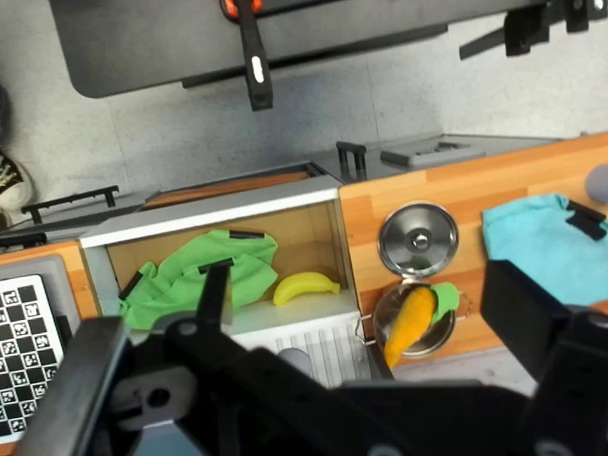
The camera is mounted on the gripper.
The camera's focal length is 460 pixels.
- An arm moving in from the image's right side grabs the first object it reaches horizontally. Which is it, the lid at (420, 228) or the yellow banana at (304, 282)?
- the lid
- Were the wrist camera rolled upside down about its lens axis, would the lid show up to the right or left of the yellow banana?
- left
